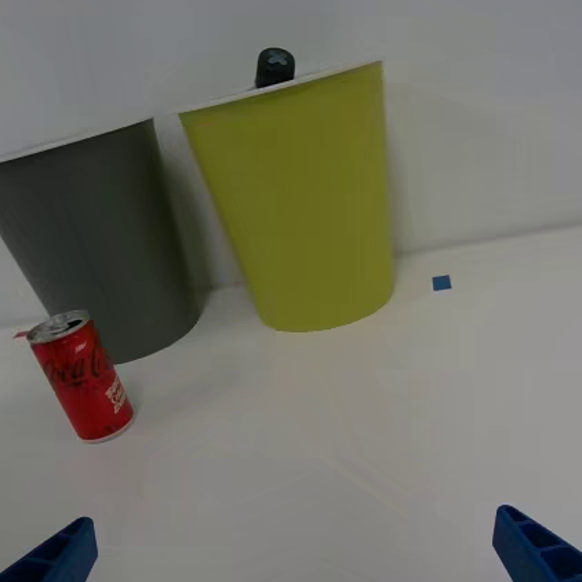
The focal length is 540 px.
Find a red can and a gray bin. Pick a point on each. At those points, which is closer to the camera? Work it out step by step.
Red can: pixel (82, 375), depth: about 43.6 cm
Gray bin: pixel (91, 240), depth: about 52.6 cm
Comparison: 43.6 < 52.6
Answer: red can
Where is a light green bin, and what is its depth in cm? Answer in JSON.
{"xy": [299, 196], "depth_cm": 47.9}
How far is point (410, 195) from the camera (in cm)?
64.8
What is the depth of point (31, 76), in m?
0.60
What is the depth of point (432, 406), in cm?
40.8
